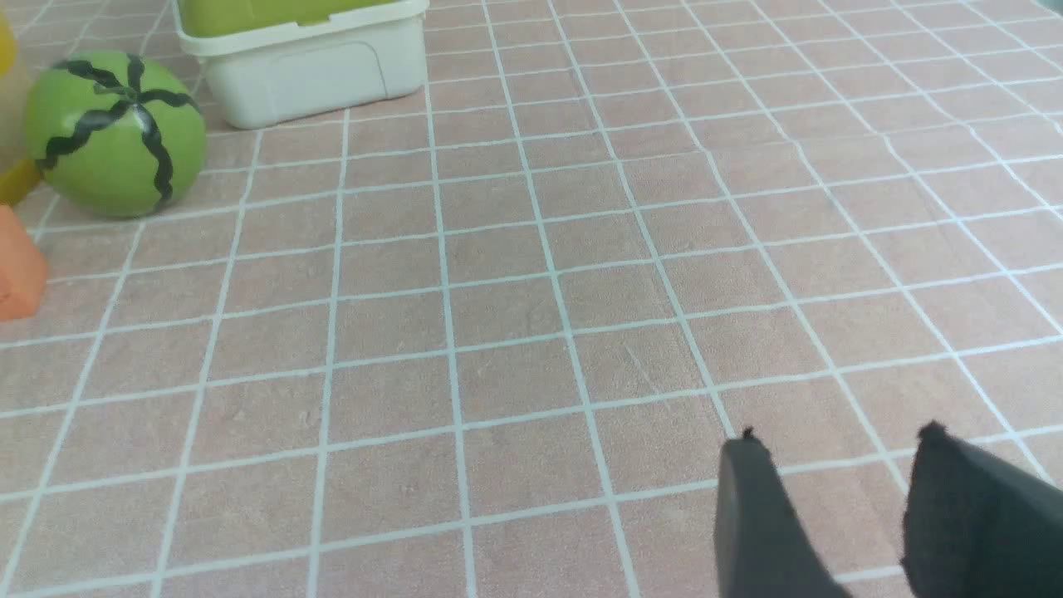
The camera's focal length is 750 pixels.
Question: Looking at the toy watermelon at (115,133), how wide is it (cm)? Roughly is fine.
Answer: It measures about 7 centimetres.

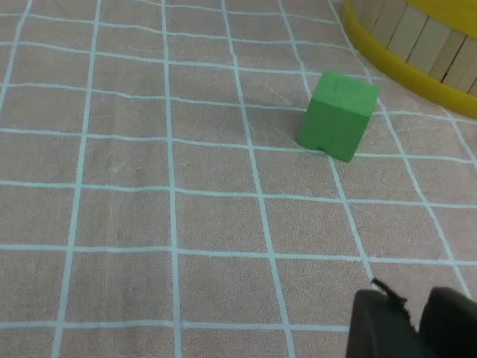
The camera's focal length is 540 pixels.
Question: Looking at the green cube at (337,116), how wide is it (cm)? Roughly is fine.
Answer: It measures about 3 centimetres.

